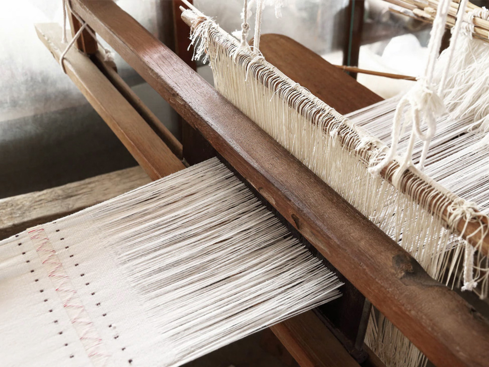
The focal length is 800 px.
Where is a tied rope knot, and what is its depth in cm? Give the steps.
Position in the image: (463, 212)
Edge pixels: (448, 213), (484, 213)
Span in the image = 484 - 448 = 36 px
Actual span ≈ 4.6 cm
Distance from the camera = focal length · actual span / span in the image = 800 · 4.6 / 36 = 102.2 cm
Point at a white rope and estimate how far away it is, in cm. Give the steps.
Position in the image: (70, 45)
Edge pixels: (60, 65), (83, 22)
Span in the image = √((83 - 60)² + (65 - 22)²) = 49 px
Actual span ≈ 10.3 cm
Distance from the camera = focal length · actual span / span in the image = 800 · 10.3 / 49 = 168.2 cm
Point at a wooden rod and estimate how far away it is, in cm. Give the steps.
Position in the image: (112, 106)
Edge pixels: (40, 24), (170, 173)
Span in the image = √((170 - 40)² + (173 - 24)²) = 198 px
Actual span ≈ 38.8 cm
Distance from the camera = focal length · actual span / span in the image = 800 · 38.8 / 198 = 156.8 cm
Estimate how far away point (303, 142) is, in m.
1.22
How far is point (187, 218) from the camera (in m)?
1.29
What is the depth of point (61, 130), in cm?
200.4
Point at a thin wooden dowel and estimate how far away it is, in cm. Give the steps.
Position in the image: (376, 73)
Edge pixels: (334, 65), (417, 79)
Span in the image = √((417 - 334)² + (79 - 65)²) = 84 px
Actual span ≈ 17.7 cm
Distance from the camera = focal length · actual span / span in the image = 800 · 17.7 / 84 = 168.6 cm
